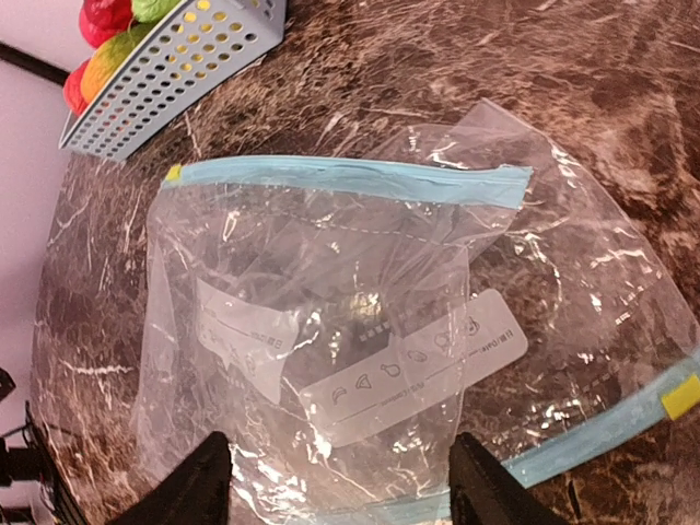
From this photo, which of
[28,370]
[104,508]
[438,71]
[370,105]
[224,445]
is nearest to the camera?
[224,445]

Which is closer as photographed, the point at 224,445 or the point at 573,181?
the point at 224,445

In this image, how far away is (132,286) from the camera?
0.997 ft

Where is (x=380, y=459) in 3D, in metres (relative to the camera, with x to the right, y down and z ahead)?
(0.016, 0.078, 0.134)

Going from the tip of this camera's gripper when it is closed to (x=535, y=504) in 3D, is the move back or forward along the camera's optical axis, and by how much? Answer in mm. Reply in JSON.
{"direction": "back", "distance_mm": 37}

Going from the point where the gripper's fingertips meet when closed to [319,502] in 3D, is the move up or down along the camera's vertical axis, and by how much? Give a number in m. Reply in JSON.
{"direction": "down", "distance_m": 0.057}

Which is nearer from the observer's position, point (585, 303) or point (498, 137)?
point (585, 303)

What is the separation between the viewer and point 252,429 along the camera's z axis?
17.3cm

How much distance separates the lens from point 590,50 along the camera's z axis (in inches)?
4.87

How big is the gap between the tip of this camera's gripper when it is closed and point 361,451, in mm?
50

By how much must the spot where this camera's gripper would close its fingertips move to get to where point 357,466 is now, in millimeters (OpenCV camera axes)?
(7, 31, 45)

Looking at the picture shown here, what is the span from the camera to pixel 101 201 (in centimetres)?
41.3

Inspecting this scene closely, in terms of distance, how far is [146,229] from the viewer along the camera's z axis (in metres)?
0.31

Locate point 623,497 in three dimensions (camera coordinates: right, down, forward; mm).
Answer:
(101, 83, 88)

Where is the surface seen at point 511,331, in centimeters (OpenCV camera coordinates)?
(6.1, 2.5, 12.3)

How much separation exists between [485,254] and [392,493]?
103 mm

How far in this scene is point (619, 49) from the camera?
0.12 metres

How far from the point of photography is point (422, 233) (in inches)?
5.66

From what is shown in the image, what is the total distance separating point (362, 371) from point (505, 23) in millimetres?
180

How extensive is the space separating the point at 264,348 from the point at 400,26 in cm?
19.3

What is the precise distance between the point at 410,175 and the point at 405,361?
0.07 m

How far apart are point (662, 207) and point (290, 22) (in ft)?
0.91

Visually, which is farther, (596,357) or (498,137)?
(498,137)

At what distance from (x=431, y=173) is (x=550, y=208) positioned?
0.05 meters

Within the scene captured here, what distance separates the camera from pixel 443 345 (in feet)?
0.44

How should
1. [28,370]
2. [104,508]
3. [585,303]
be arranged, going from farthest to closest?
1. [28,370]
2. [104,508]
3. [585,303]

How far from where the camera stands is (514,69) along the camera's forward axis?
14.5 centimetres
